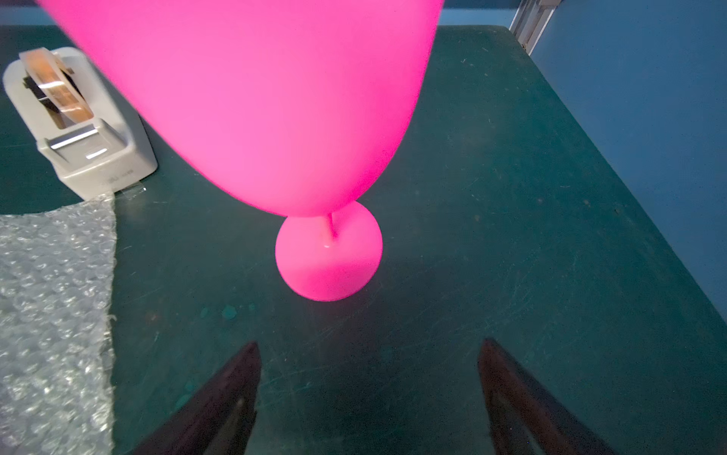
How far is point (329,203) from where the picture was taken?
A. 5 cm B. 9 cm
B
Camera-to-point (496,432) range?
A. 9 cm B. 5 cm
A
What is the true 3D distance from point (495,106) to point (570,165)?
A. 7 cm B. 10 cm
B
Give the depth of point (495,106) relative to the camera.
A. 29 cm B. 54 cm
A
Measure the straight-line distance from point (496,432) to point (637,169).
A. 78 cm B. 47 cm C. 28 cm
C
